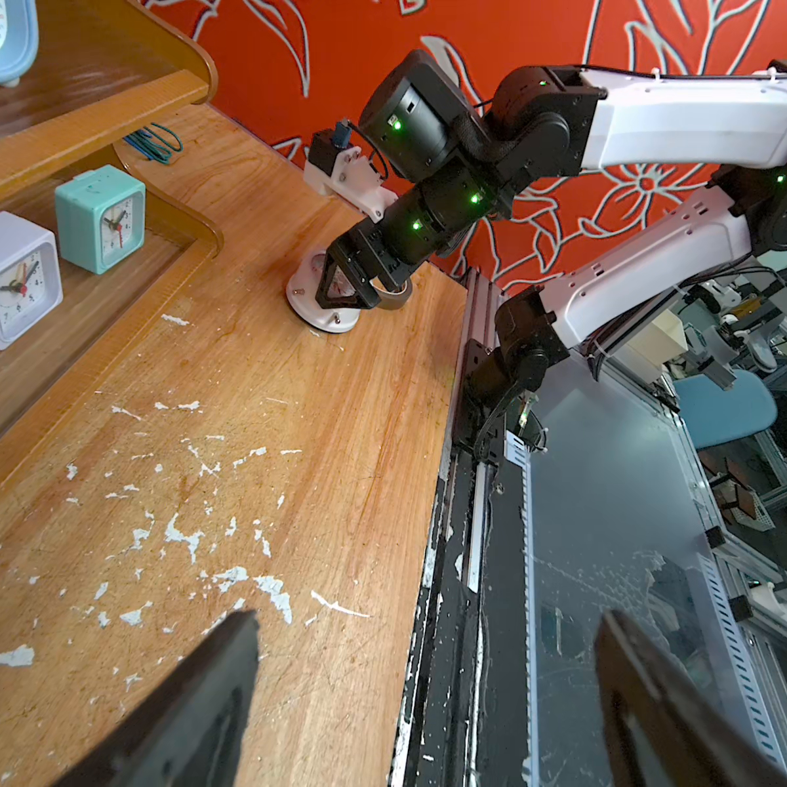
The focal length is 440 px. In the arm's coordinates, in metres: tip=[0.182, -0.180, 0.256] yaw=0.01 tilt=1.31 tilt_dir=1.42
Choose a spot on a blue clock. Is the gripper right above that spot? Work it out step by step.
Blue clock: pixel (102, 198)
Going straight down, the gripper lands at: (193, 773)
Gap right in the picture ≈ -0.187 m
Gap up in the picture ≈ 0.296 m
Picture right, in the arm's axes = (cos(yaw), sin(yaw)) = (cos(0.01), sin(0.01)) = (1.000, 0.010)
Picture up, in the arm's axes = (-sin(yaw), cos(yaw)) = (-0.010, 1.000)
Move = gap right × picture right + gap up × picture up = -0.187 × (1.000, 0.010) + 0.296 × (-0.010, 1.000) = (-0.190, 0.294) m
New position = tip + move = (0.182, -0.180) + (-0.190, 0.294) = (-0.008, 0.114) m
Length of the move = √((-0.190)² + 0.294²) = 0.350 m
Lined up (within 0.02 m)? 0.350 ≥ 0.02, so no
